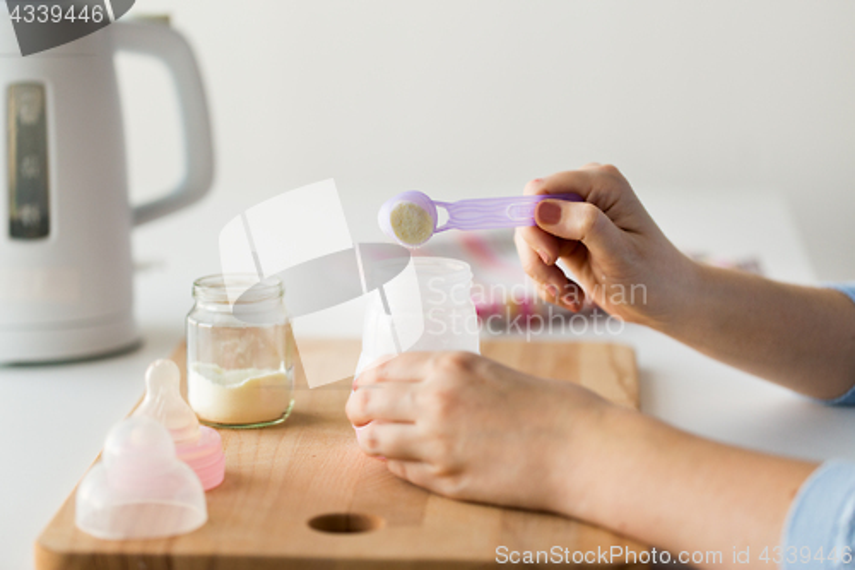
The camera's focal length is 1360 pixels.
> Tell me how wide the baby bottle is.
5.4cm.
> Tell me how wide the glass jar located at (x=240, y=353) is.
6.2cm.
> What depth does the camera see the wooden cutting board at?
70.4cm.
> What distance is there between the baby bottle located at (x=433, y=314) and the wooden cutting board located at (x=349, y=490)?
11.4cm.
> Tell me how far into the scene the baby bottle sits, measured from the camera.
75.9cm.
